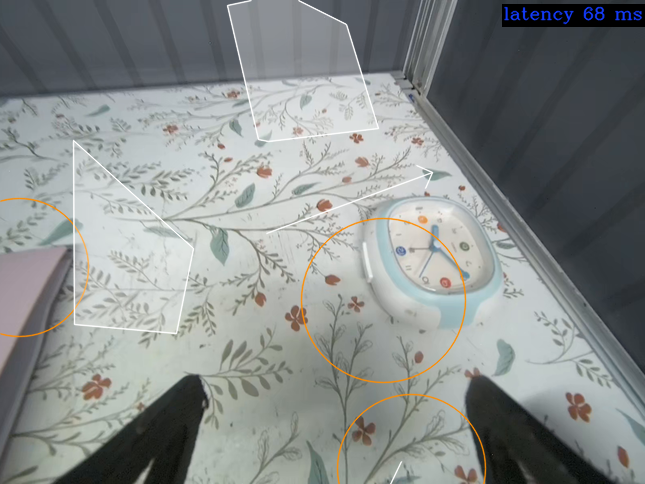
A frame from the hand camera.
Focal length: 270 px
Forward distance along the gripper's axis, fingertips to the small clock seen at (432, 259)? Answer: 110 millimetres
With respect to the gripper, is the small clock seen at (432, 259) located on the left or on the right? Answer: Right
